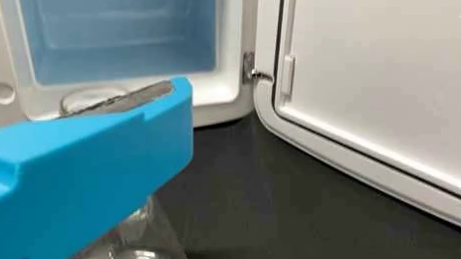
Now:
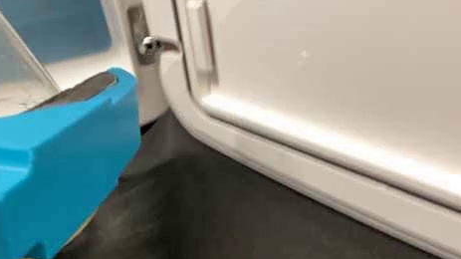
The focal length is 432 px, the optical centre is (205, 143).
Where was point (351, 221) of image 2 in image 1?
[352, 179]
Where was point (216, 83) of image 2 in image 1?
[289, 100]
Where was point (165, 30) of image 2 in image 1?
[266, 68]
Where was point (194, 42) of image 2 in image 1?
[283, 78]
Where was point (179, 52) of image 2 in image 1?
[272, 81]
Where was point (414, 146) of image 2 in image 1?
[387, 142]
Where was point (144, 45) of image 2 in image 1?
[251, 74]
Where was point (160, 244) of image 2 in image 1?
[253, 176]
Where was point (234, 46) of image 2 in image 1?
[305, 83]
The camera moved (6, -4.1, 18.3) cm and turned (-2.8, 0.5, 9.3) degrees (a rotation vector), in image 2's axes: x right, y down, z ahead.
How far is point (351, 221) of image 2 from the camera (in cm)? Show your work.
In image 1: (352, 179)
Lens distortion: small
Corrected for the turn = (352, 179) rotated by (2.8, -0.5, -9.3) degrees = (350, 134)
Shift in y = 134 - 221 = -87 px
Pixels from centre = 134 - 143 = -9 px
Depth = (focal length * move down - pixels from centre * move ahead) / shift = (432 * (-4.1) - (-9) * 18.3) / (-87) = (-1771.2 - (-164.7)) / (-87) = -1606.5 / (-87) = 18.5 cm
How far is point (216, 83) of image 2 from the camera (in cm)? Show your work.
In image 1: (289, 100)
Lens distortion: small
Corrected for the turn = (289, 100) rotated by (2.8, -0.5, -9.3) degrees = (276, 66)
Shift in x = 276 - 216 = 60 px
Pixels from centre = 276 - 205 = 71 px
Depth = (focal length * move right - pixels from centre * move ahead) / shift = (432 * 6 - 71 * 18.3) / 60 = (2592 - 1299.3) / 60 = 1292.7 / 60 = 21.5 cm
